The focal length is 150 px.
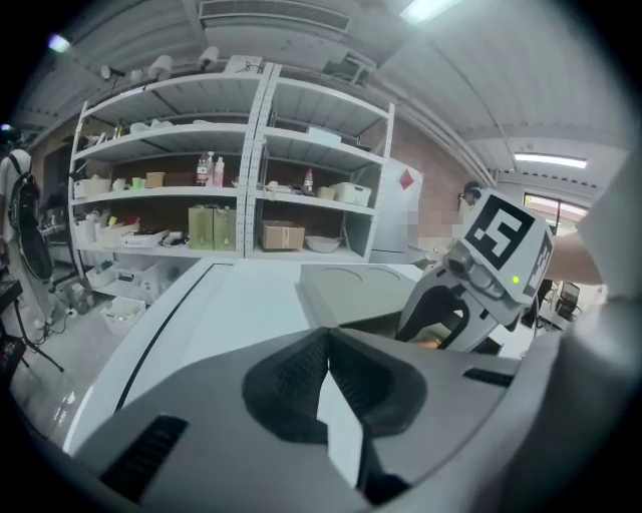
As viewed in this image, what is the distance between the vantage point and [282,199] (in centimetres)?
94.0

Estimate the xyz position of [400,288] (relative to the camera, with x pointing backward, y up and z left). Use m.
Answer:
(-0.273, -0.062, -0.151)

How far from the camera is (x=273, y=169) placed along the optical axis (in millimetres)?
1368

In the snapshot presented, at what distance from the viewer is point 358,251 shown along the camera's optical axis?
1.40 metres

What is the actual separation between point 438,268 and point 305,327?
0.20 m

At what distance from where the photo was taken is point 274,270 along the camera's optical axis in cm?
38.5

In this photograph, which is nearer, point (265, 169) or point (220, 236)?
point (220, 236)

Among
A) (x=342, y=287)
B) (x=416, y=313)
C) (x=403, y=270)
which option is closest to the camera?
(x=416, y=313)

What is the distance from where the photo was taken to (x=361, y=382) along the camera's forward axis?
7.0cm

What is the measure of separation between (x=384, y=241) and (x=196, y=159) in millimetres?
2044

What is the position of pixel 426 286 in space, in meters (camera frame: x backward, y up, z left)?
(-0.170, -0.038, -0.133)

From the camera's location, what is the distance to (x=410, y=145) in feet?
5.74

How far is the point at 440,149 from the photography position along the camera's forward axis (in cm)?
193.1

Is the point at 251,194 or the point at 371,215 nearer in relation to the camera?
the point at 251,194

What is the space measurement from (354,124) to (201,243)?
1.69m

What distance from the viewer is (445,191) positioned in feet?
7.30

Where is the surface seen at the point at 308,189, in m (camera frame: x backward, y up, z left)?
(-1.075, 0.498, 0.110)

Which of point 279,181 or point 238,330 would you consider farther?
point 279,181

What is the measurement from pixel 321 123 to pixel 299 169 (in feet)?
1.79

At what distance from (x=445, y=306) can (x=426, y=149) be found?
2873 millimetres

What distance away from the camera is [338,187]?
1.10 m

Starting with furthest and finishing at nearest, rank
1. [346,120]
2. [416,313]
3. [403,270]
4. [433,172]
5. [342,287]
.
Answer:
[433,172] > [346,120] > [403,270] > [342,287] > [416,313]

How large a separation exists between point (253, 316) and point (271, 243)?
84.1cm
